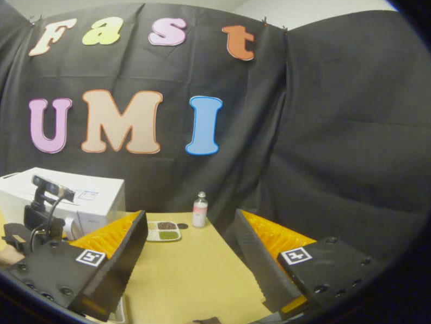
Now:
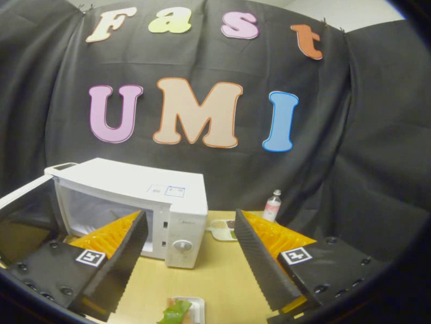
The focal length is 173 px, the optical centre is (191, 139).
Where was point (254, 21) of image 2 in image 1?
[183, 26]
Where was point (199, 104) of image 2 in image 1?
[121, 114]
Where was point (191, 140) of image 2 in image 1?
[115, 148]
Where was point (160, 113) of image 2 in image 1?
[86, 124]
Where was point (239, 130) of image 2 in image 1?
[161, 136]
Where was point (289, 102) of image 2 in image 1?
[211, 106]
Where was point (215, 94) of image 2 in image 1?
[135, 103]
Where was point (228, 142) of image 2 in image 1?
[151, 148]
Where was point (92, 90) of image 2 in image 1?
[31, 103]
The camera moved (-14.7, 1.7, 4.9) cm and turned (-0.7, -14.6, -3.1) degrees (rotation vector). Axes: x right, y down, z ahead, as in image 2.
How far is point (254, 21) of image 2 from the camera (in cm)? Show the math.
In image 1: (183, 26)
Lens distortion: too large to triangulate
Depth ≈ 64.6 cm
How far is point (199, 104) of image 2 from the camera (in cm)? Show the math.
In image 1: (121, 114)
Lens distortion: too large to triangulate
Depth ≈ 70.3 cm
